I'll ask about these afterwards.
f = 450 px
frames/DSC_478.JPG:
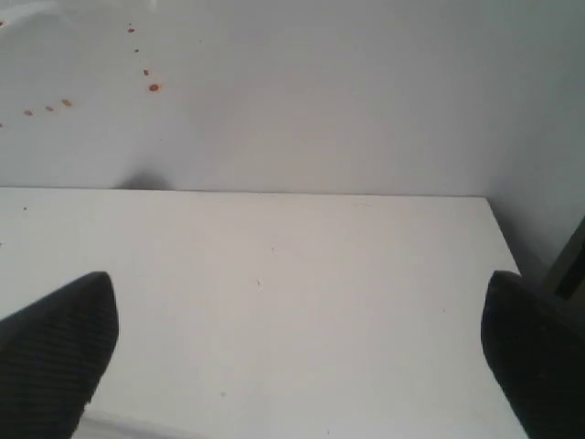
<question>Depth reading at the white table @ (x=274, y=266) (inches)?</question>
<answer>18.3in</answer>
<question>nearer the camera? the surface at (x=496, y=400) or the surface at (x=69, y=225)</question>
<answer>the surface at (x=496, y=400)</answer>
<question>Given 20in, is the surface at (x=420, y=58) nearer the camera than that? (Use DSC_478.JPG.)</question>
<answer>yes</answer>
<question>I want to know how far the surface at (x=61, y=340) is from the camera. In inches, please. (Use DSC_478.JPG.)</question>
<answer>3.8in</answer>
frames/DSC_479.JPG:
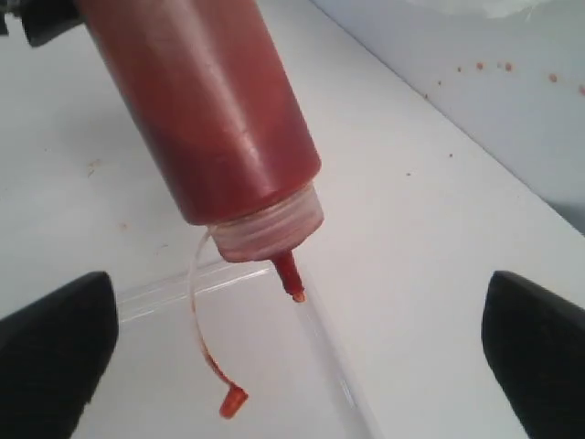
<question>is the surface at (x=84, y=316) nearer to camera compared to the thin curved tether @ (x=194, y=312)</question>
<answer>yes</answer>
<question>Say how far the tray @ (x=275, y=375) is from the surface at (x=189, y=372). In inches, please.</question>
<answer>2.3in</answer>
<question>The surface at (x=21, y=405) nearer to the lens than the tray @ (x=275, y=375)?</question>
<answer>yes</answer>
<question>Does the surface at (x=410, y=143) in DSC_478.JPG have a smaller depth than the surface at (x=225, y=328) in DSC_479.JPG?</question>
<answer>no</answer>
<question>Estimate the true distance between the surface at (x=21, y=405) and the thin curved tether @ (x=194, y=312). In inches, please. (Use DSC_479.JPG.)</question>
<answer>10.0in</answer>
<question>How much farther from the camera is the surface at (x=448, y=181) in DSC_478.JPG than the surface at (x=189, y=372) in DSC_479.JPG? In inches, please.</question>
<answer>8.3in</answer>
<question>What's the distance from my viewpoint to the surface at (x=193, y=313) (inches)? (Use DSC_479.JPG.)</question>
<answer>13.1in</answer>
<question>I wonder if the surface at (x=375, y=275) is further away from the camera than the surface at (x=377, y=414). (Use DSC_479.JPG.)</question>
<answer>yes</answer>
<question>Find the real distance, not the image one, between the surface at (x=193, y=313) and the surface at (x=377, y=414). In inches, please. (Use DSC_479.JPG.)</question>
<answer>5.7in</answer>
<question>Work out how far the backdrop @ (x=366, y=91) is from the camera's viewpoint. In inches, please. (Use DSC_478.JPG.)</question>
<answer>16.8in</answer>
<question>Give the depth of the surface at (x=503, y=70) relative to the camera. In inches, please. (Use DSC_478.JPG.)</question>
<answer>15.9in</answer>
